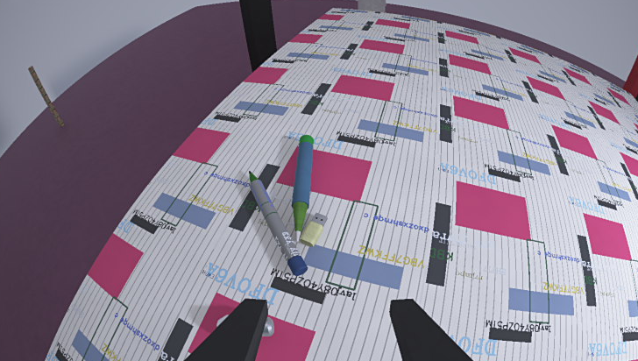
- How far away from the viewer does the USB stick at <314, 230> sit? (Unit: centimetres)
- Around 24.6 cm.
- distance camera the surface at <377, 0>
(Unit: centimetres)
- That's 158.3 cm.
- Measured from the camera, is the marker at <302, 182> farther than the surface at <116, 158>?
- No.
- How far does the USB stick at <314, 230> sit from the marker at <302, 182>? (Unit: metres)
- approx 0.053 m
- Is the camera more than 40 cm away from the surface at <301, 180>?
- No.
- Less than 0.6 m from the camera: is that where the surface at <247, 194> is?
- Yes.
